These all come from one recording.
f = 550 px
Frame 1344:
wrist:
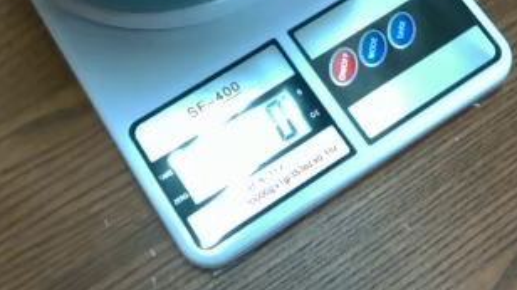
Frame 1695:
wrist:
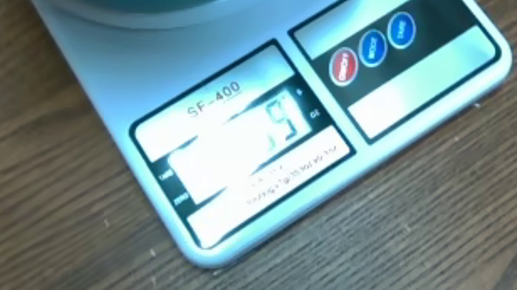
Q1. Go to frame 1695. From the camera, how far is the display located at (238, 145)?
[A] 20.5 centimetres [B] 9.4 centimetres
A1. [A]

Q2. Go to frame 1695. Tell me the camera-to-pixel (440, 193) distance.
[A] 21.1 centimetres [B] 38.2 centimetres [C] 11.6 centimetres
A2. [A]

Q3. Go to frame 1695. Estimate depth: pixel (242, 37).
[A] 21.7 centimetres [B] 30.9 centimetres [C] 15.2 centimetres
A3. [A]

